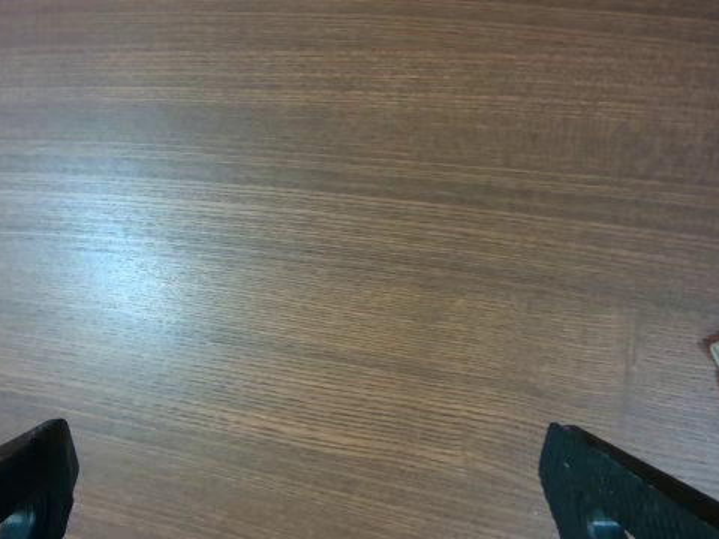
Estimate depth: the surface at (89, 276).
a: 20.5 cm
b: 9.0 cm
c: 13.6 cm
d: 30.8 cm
d
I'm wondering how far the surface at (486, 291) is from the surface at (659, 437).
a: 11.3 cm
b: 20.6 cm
a
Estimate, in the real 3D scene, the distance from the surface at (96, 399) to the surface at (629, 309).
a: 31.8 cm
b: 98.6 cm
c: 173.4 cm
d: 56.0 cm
a
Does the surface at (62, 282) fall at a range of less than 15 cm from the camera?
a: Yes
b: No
b
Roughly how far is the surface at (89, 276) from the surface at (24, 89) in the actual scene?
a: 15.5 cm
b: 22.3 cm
a
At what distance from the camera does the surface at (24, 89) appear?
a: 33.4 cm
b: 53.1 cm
a
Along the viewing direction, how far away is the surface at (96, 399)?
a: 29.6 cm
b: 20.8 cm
a
